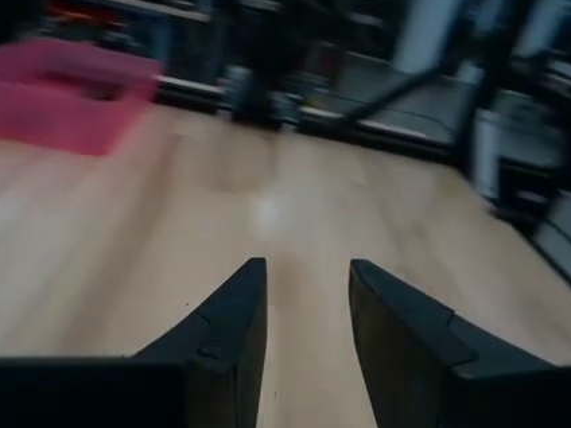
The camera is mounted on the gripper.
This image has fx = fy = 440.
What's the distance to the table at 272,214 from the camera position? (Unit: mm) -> 469 millimetres.
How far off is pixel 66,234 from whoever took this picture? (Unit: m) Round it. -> 0.36 metres.
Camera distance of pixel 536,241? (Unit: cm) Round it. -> 57 centimetres.
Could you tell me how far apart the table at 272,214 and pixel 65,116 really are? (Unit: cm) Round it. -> 25 centimetres.
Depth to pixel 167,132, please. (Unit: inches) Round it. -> 24 inches.
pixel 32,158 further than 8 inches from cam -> Yes.
